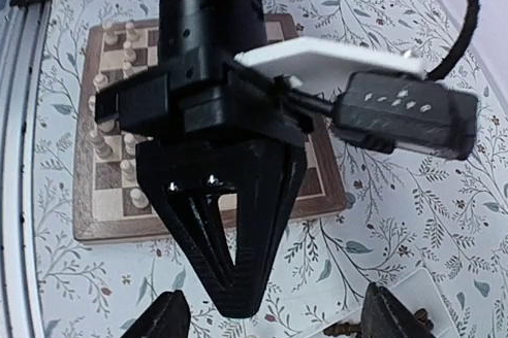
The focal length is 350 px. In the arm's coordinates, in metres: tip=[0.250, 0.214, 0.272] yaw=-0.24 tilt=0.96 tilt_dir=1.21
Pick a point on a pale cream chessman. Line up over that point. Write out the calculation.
Pale cream chessman: at (109, 36)
Going straight down, the gripper lands at: (255, 307)
Gap right in the image: about -0.172 m
Gap up in the image: about 0.314 m
Image right, in the arm's axes = (cos(yaw), sin(yaw)) = (cos(-0.24), sin(-0.24)) = (0.971, -0.238)
Image up, in the arm's axes = (-sin(yaw), cos(yaw)) = (0.238, 0.971)
Move = gap right * image right + gap up * image up = -0.172 * (0.971, -0.238) + 0.314 * (0.238, 0.971) = (-0.092, 0.346) m
Target = tip + move = (0.250, 0.214) + (-0.092, 0.346) = (0.158, 0.560) m
Length of the move = sqrt((-0.092)^2 + 0.346^2) = 0.358 m
Lined up before moving (within 0.02 m)? 0.358 >= 0.02, so no
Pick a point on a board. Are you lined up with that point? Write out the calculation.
Board: at (107, 217)
Going straight down, the gripper lands at: (255, 307)
Gap right in the image: about -0.127 m
Gap up in the image: about 0.080 m
Image right, in the arm's axes = (cos(yaw), sin(yaw)) = (cos(-0.24), sin(-0.24)) = (0.971, -0.238)
Image up, in the arm's axes = (-sin(yaw), cos(yaw)) = (0.238, 0.971)
Move = gap right * image right + gap up * image up = -0.127 * (0.971, -0.238) + 0.080 * (0.238, 0.971) = (-0.104, 0.108) m
Target = tip + move = (0.250, 0.214) + (-0.104, 0.108) = (0.146, 0.322) m
Length of the move = sqrt((-0.104)^2 + 0.108^2) = 0.150 m
Lined up (within 0.02 m)? 0.150 >= 0.02, so no
